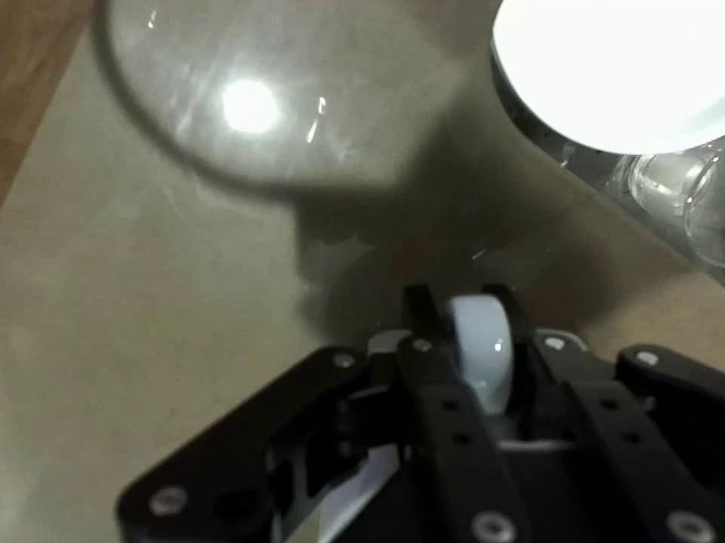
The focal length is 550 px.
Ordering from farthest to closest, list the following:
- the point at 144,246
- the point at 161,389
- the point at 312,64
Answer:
the point at 161,389 > the point at 144,246 > the point at 312,64

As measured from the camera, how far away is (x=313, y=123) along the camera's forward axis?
17.0 cm

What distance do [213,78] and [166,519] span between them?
12.7cm

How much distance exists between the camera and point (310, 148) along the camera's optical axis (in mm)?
173

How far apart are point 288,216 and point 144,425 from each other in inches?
4.03

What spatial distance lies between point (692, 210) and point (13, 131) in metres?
1.143

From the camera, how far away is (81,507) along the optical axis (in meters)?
0.227

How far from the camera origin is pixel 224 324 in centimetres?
19.6

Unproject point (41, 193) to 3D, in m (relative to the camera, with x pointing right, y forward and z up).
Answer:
(-0.102, 0.177, 0.025)

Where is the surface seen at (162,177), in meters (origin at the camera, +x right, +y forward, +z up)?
(-0.063, 0.175, 0.030)

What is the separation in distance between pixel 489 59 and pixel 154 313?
0.452ft

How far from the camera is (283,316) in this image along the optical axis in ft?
0.640

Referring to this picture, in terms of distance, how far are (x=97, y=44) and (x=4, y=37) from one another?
1015mm

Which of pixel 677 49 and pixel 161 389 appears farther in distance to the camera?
pixel 161 389

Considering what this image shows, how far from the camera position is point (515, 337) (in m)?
0.138

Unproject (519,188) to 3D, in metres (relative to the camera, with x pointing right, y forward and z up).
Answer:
(0.051, 0.180, 0.027)

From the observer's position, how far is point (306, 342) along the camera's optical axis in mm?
200

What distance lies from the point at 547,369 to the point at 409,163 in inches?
3.28

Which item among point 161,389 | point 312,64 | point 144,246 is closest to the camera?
point 312,64

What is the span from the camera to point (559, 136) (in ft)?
0.572

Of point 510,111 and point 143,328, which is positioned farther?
point 143,328

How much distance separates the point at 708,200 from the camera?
0.185 metres

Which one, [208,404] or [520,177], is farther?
[208,404]
